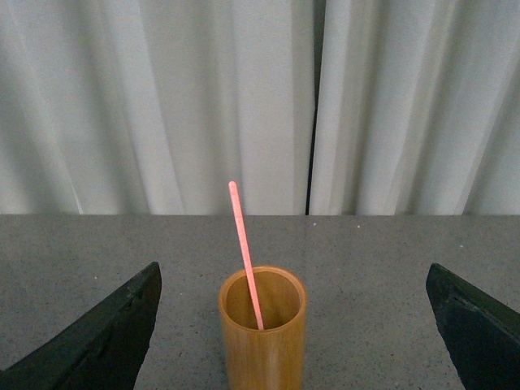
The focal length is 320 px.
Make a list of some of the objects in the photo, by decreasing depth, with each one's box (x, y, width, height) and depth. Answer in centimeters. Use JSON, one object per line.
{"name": "white curtain", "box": [0, 0, 520, 214], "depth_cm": 57.1}
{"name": "pink straw", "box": [228, 181, 36, 150], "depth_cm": 31.2}
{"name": "brown cup", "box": [219, 266, 88, 124], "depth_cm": 27.1}

